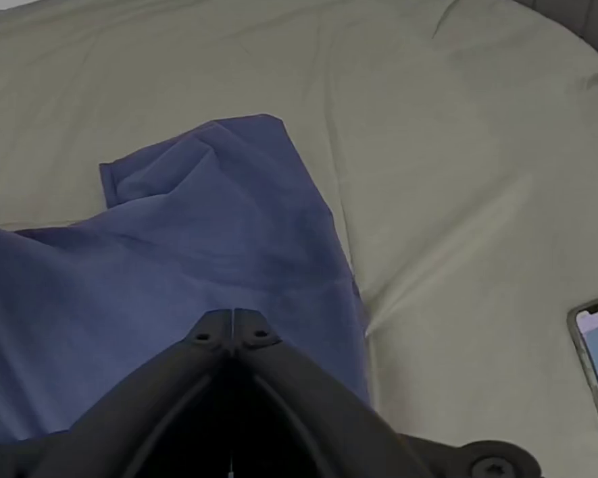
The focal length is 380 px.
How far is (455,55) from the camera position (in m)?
0.459

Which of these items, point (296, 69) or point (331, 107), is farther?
point (296, 69)

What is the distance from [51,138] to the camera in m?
0.334

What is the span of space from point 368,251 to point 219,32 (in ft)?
1.362

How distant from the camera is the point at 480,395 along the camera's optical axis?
219 mm

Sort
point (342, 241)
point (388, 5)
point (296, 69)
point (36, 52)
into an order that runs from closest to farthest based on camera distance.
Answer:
point (342, 241)
point (296, 69)
point (36, 52)
point (388, 5)

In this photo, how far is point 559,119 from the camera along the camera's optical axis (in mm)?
369

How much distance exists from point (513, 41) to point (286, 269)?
0.519m

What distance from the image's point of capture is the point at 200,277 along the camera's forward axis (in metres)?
0.235

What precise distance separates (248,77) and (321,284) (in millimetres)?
288

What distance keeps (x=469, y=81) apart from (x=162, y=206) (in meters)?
0.384

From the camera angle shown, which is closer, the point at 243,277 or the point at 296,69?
the point at 243,277

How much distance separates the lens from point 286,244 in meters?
0.250

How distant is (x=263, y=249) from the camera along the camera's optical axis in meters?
0.249

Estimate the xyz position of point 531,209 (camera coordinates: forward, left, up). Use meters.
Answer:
(0.303, -0.205, 0.015)

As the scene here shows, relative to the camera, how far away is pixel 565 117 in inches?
14.59

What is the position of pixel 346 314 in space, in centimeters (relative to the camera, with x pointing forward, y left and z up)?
(22.6, -2.9, -4.5)

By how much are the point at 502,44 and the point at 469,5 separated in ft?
0.670

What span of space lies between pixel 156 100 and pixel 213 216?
21.2 cm

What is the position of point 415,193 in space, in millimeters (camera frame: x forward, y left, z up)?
(311, -98, 35)

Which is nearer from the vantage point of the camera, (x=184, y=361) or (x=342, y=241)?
(x=184, y=361)

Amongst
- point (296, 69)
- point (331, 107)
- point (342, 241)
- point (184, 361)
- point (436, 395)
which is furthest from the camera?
point (296, 69)

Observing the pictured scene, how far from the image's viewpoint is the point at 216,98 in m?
0.386
